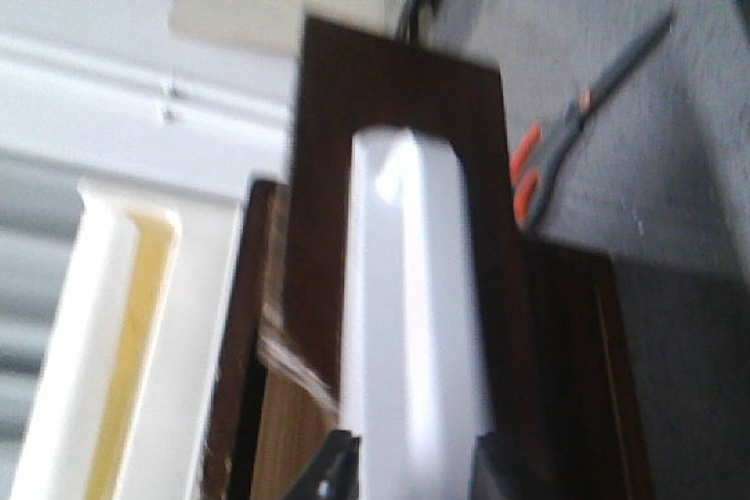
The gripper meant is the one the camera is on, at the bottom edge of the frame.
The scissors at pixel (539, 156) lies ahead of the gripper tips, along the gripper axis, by 0.393 meters.
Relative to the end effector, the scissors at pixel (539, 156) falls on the right.
